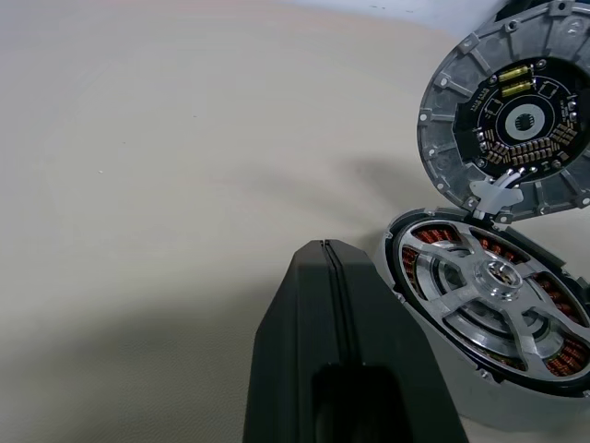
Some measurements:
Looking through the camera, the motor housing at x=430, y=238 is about sixteen centimetres away.
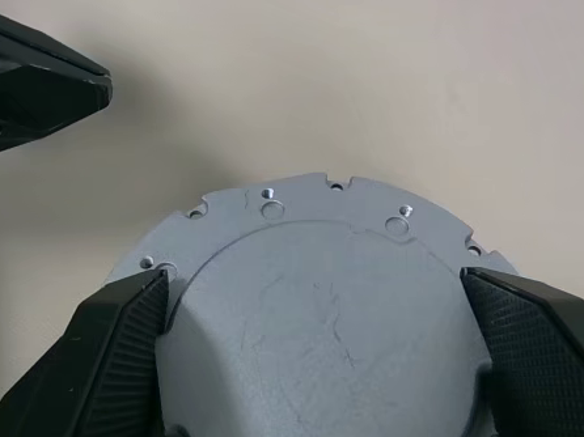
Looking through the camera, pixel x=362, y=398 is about eight centimetres away.
